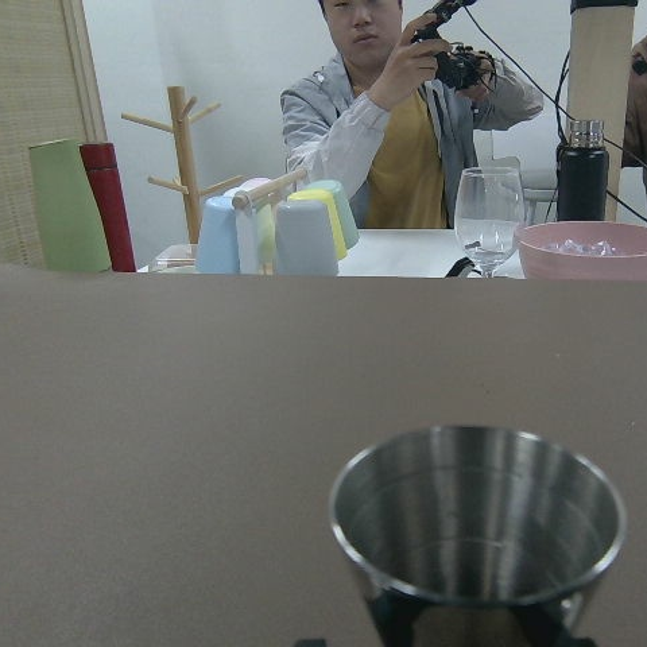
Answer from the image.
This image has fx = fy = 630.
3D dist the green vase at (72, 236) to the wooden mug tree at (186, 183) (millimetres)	311
